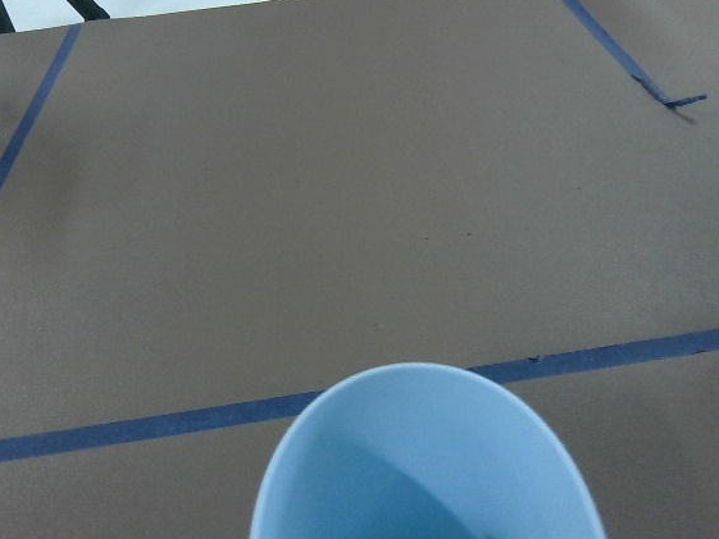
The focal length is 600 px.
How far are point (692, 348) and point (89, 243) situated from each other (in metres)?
0.29

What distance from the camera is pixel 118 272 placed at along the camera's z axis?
294 mm

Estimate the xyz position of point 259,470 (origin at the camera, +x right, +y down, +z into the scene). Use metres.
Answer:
(-0.036, 0.073, 0.217)

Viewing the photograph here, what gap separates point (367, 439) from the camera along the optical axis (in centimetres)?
14.6

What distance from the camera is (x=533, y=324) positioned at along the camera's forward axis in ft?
0.83

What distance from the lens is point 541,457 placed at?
0.13m

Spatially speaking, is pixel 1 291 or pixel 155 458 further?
pixel 1 291

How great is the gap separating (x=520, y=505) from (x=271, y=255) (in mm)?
183

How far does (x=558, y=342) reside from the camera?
0.24m

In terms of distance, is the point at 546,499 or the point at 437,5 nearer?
the point at 546,499

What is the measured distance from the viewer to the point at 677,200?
0.30 metres

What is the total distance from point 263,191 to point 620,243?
186mm

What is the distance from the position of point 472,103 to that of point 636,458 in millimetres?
242

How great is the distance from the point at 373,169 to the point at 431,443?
21.1 centimetres

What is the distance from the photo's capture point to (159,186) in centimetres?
33.9

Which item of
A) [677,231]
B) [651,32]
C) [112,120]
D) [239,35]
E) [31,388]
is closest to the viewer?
[31,388]

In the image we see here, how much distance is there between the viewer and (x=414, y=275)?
27.7 centimetres

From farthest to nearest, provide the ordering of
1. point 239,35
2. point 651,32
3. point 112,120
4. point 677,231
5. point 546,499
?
point 239,35 > point 651,32 > point 112,120 > point 677,231 > point 546,499

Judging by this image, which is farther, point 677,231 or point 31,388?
point 677,231

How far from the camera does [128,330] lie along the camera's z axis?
10.53 inches

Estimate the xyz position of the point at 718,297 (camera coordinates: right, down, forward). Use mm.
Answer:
(156, 12, 253)

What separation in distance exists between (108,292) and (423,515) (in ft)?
0.62

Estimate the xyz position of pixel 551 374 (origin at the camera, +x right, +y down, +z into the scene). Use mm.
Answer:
(76, 42, 234)
